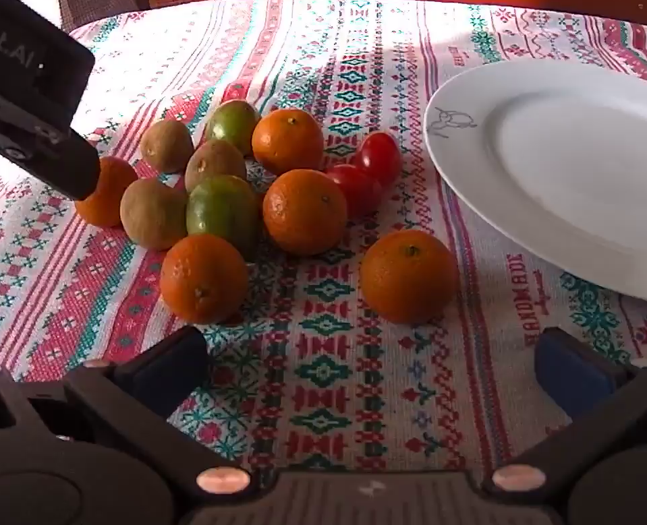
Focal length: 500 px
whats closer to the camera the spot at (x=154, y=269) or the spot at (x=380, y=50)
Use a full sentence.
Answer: Of the spot at (x=154, y=269) and the spot at (x=380, y=50), the shallower in depth is the spot at (x=154, y=269).
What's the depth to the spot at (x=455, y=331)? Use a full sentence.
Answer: From where the picture was taken, the spot at (x=455, y=331) is about 160 mm away.
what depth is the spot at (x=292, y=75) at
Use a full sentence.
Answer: The distance from the camera to the spot at (x=292, y=75) is 296 mm.
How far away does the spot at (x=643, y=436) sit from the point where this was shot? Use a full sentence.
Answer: The image puts the spot at (x=643, y=436) at a depth of 68 mm.
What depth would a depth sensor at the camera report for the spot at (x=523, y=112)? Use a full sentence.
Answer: The spot at (x=523, y=112) sits 253 mm from the camera.
